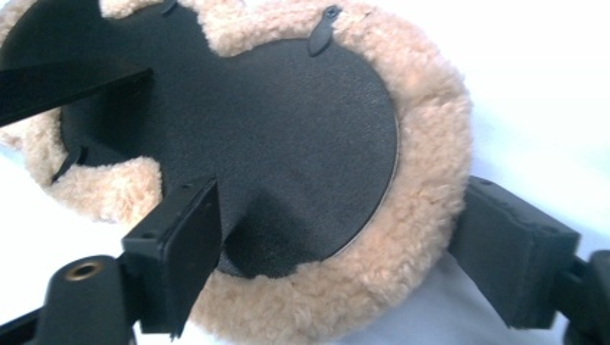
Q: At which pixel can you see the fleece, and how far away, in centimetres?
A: (430,180), 8.1 cm
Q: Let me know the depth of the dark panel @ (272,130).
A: 10.1 cm.
